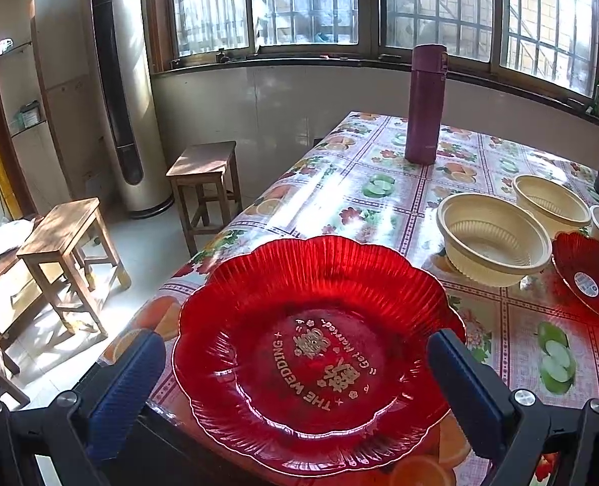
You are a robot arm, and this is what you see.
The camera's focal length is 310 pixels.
more distant: the large red flower-shaped plate at x=316, y=354 or the tall air conditioner at x=120, y=87 ... tall air conditioner
further back: pixel x=202, y=350 or pixel x=519, y=28 ... pixel x=519, y=28
pixel x=115, y=85 distance from lens (centimeters) ... 134
depth difference (pixel x=77, y=259 farther than pixel x=442, y=229) (centimeters) ... 92
depth at pixel x=285, y=241 (centimeters) ... 27
